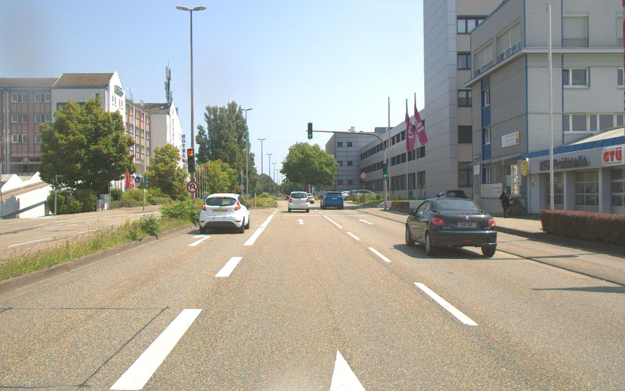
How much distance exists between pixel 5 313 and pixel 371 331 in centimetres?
468

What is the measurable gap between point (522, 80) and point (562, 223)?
73.3ft

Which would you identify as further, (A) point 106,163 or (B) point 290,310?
(A) point 106,163

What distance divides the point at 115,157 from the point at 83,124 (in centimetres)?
436

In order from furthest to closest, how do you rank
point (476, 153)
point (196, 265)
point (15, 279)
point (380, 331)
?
point (476, 153)
point (196, 265)
point (15, 279)
point (380, 331)

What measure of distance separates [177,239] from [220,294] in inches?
403

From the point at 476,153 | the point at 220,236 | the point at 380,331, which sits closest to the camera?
the point at 380,331

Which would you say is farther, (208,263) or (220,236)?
(220,236)

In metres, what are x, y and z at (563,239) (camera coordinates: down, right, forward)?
(1.22, 7.24, 16.19)

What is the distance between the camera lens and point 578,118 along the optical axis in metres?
40.8

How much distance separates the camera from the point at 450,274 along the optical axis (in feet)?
34.3

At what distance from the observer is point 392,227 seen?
79.0ft

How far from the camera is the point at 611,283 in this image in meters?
9.47

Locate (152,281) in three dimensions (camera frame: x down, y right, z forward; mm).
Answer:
(1399, -2735, 9556)

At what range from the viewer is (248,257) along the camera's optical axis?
13.0 m

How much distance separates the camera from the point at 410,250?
584 inches

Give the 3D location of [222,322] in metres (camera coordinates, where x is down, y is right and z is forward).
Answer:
(1.44, -1.07, 6.68)

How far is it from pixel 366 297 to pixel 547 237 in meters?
10.9

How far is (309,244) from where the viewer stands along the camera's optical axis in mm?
16250

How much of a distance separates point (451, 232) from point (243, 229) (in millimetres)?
10540

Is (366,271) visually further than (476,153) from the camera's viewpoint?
No

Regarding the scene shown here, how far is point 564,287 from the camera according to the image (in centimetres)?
908

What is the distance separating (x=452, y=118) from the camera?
52.4 metres
